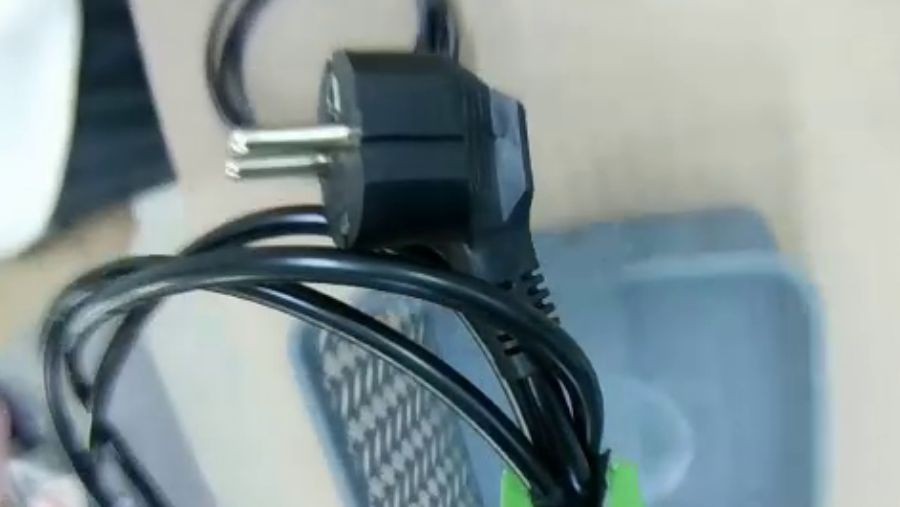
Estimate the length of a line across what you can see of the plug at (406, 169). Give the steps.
Real size ≈ 3.4 cm
Edge pixels: (382, 247), (442, 56)
Size in pixels = √((442 − 382)² + (247 − 56)²) = 200 px
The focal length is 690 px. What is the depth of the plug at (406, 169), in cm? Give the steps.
Depth = focal length × real size ÷ size in pixels = 690 × 3.4 ÷ 200 = 11.7 cm
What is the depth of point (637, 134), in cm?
33.6
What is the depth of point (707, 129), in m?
0.322
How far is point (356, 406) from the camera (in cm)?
34.5
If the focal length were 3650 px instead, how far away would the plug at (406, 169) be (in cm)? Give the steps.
Depth = focal length × real size ÷ size in pixels = 3650 × 3.4 ÷ 200 = 62.0 cm
